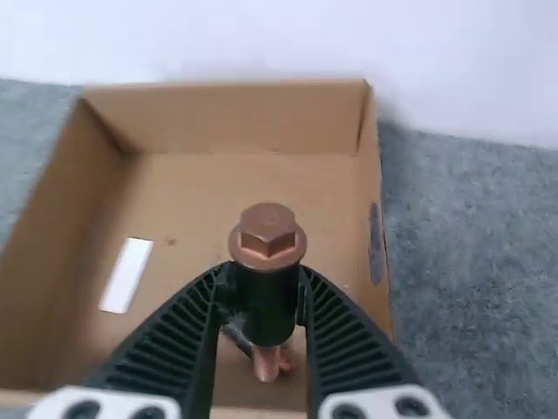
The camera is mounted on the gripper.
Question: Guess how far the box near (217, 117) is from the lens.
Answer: Depth: 0.268m.

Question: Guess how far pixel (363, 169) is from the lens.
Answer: Depth: 0.265m.

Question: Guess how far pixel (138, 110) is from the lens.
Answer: Depth: 0.266m.

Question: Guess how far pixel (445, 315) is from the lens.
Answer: Depth: 0.236m.

